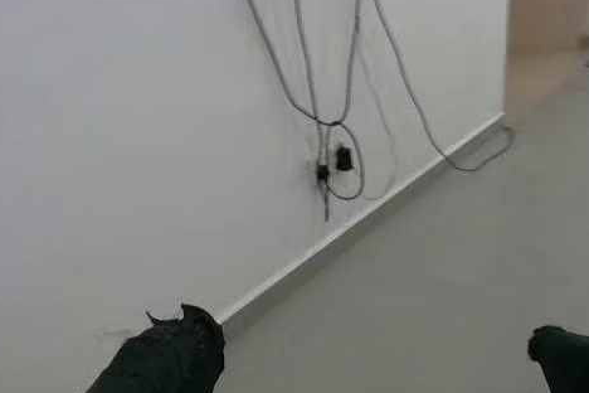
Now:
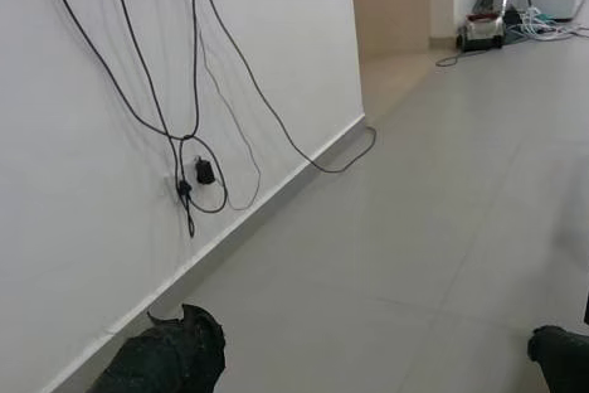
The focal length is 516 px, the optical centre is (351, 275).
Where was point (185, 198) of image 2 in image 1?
[323, 182]
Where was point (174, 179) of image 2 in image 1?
[315, 163]
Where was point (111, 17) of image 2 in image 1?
[282, 2]
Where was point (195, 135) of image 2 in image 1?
[342, 122]
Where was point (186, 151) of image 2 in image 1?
[331, 137]
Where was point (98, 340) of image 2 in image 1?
[230, 309]
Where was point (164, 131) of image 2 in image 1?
[313, 116]
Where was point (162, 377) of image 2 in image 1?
on the gripper
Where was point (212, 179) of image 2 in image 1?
[349, 167]
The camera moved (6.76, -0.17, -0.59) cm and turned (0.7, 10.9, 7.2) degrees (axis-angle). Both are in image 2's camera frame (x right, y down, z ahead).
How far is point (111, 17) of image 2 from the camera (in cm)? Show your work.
Same point in image 1: (282, 2)
Lens distortion: small
Without the rotation = (282, 2) rotated by (-0.7, -10.9, -7.2) degrees = (144, 14)
Parallax in x = 144 - 111 = 33 px
Pixels from centre = 144 - 351 = -207 px
Depth = (focal length · move right - pixels from centre · move ahead) / parallax = (516 · 6.76 - (-207) · (-0.59)) / 33 = (3488.16 - 122.13) / 33 = 3366.03 / 33 = 102.0 cm
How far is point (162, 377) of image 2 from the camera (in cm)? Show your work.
Same point in image 1: it moves with the camera, so can't triangulate
Depth ≈ 7.7 cm
